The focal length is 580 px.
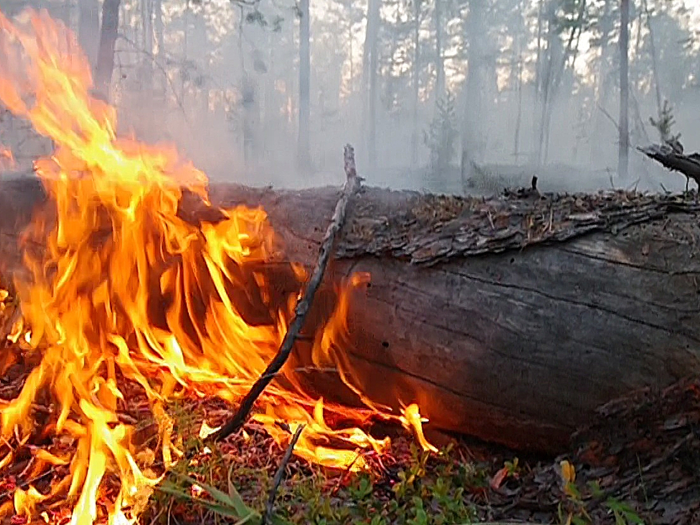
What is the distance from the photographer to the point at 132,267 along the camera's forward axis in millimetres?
3093

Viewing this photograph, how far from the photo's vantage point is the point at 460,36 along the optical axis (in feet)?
62.6

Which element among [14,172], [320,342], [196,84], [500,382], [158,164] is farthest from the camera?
[196,84]

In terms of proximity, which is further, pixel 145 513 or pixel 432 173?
pixel 432 173

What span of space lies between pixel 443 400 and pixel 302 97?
16408mm

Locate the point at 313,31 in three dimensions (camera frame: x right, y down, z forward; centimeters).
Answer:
(-127, -836, 2123)

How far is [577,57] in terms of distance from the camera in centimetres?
1786

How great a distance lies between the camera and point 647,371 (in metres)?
2.08

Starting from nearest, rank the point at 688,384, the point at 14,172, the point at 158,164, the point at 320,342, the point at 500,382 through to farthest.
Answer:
1. the point at 688,384
2. the point at 500,382
3. the point at 320,342
4. the point at 158,164
5. the point at 14,172

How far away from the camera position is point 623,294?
7.18 ft

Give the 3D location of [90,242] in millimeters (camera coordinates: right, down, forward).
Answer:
(-1363, -106, 3205)

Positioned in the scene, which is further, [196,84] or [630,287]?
[196,84]

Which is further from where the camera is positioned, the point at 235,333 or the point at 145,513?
the point at 235,333

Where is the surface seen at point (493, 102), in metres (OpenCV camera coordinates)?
(4.94, -5.47, 19.43)

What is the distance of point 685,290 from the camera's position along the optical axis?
2.08m

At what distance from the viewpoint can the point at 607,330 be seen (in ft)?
7.14

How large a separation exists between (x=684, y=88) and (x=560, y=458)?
20108mm

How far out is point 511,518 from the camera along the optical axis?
191 cm

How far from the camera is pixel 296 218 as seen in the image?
301 centimetres

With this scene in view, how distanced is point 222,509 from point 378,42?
70.2 ft

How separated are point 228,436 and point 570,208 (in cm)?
185

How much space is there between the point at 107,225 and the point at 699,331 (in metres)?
2.89

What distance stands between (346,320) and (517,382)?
84cm
